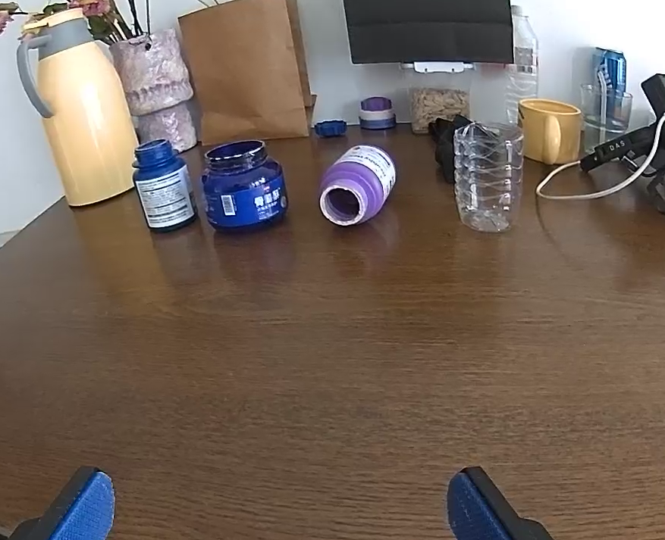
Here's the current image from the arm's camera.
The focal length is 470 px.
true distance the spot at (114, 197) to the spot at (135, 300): 0.344 m
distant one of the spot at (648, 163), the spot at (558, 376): The spot at (648, 163)
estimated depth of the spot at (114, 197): 0.662 m
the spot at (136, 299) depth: 0.393 m
